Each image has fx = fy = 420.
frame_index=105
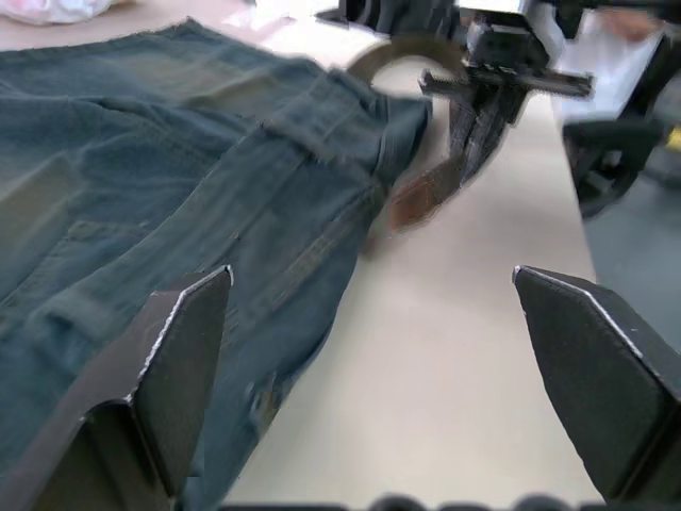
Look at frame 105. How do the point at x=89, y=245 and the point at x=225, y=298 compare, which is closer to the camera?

That's the point at x=225, y=298.

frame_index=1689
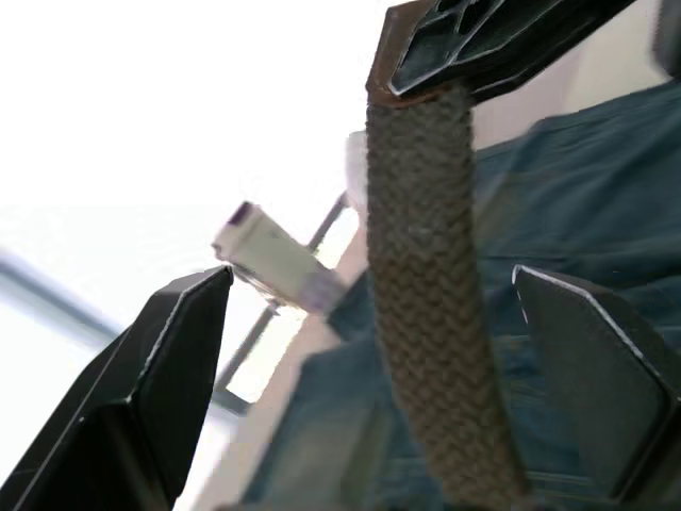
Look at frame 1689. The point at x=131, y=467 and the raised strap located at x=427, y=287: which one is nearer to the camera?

The point at x=131, y=467 is closer.

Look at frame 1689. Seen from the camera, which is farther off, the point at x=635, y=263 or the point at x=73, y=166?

Looks like the point at x=73, y=166.

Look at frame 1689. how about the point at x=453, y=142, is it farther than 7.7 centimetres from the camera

Yes

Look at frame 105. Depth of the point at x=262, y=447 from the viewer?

The depth is 17.6 centimetres.

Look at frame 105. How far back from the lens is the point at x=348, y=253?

The point at x=348, y=253 sits about 25.3 centimetres away.

